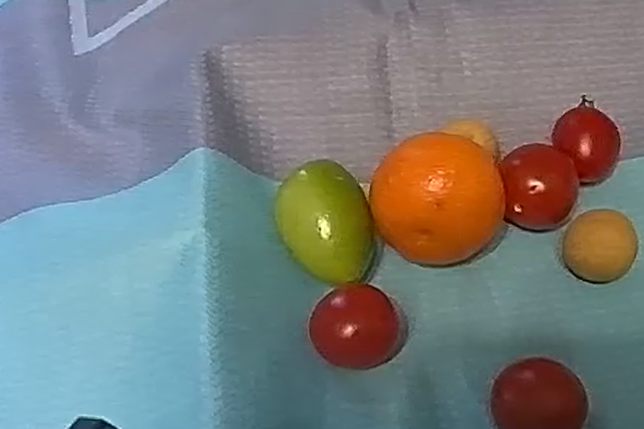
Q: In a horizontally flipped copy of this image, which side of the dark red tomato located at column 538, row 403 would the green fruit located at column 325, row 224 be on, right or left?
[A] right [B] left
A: A
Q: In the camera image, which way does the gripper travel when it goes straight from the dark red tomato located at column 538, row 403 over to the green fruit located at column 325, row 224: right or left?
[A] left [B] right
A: A
